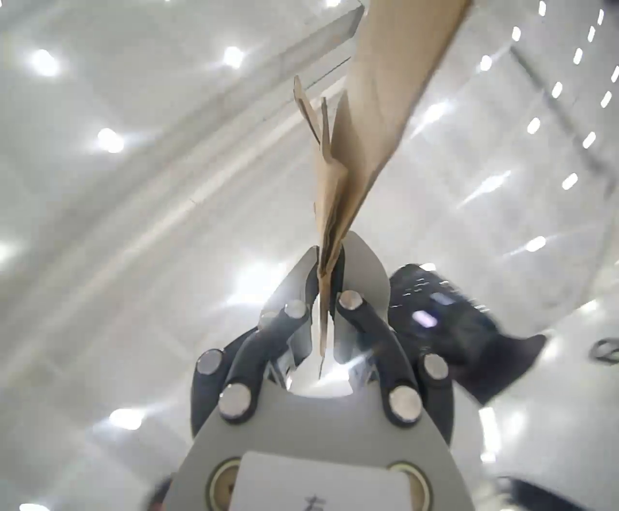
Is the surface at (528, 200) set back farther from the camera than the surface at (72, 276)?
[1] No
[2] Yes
2
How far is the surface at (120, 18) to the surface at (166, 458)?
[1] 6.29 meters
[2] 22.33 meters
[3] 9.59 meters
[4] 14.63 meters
1
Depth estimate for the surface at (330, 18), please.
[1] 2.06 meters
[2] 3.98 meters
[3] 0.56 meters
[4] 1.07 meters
2
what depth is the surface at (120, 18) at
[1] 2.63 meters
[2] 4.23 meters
1
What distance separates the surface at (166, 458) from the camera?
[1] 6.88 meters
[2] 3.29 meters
2
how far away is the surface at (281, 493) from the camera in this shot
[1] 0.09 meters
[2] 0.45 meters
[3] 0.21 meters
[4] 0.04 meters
4
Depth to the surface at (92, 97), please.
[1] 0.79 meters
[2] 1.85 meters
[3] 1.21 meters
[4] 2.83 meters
4
